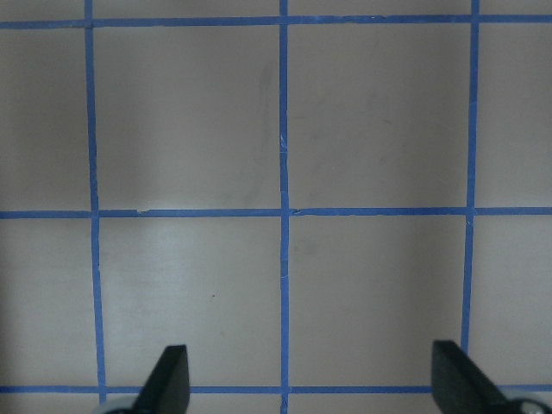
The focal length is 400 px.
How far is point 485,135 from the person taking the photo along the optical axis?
508 mm

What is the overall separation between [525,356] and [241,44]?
55.1cm

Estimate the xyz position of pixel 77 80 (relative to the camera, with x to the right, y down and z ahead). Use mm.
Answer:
(-254, -160, 508)

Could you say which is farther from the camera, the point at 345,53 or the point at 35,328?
the point at 35,328

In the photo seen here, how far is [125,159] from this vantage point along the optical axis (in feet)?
1.69

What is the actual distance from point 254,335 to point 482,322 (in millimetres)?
301

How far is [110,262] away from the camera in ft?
1.73

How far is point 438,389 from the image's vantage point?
0.459ft

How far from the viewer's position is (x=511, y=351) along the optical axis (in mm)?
530

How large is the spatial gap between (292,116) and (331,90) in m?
0.06

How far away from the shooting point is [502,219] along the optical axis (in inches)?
20.34

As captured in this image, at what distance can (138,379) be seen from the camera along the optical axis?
540mm

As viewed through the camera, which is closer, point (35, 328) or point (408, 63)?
point (408, 63)

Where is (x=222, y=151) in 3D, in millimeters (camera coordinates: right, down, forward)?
(-70, -71, 514)

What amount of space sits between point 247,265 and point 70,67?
33.8 cm

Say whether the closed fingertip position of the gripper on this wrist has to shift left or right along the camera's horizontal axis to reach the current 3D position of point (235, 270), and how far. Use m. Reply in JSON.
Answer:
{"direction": "left", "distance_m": 0.068}

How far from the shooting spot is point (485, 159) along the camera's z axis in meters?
0.51

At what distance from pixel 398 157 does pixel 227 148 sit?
0.716 ft

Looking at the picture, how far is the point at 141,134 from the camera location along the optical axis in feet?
1.68

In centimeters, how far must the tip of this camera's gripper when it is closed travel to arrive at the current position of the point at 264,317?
38.2

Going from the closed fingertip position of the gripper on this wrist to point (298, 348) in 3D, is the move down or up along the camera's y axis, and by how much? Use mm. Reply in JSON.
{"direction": "down", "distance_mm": 130}

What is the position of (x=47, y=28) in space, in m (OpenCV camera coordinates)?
(-0.291, -0.226, 0.502)

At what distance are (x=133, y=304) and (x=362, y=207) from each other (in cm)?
32.7

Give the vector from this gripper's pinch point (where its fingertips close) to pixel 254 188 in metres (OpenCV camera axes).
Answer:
(-0.041, -0.082, 0.357)
